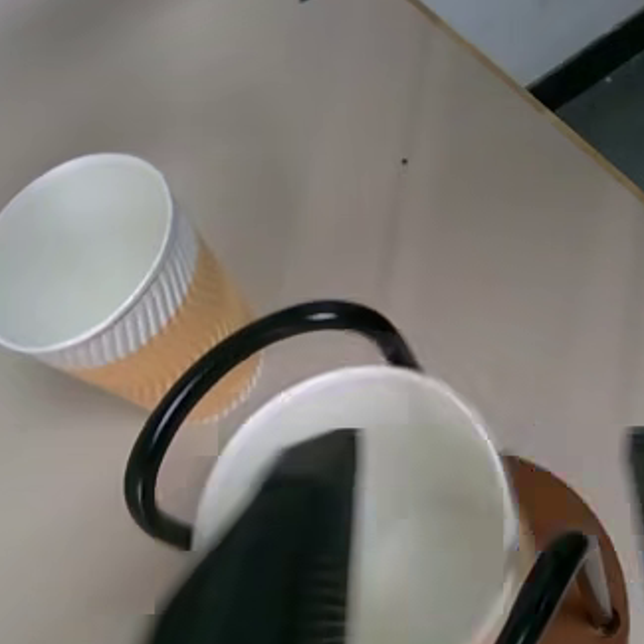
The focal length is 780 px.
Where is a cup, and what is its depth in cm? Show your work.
Location: (98, 282)
Endpoints: (27, 354), (181, 211)
Size in pixels = sqrt((181 - 27)**2 + (354 - 211)**2) = 210 px
Real size ~ 6.2 cm
Depth = focal length * real size / size in pixels = 780 * 6.2 / 210 = 23.0 cm
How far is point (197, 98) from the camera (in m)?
0.364
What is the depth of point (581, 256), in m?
0.283
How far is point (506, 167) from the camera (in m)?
0.305
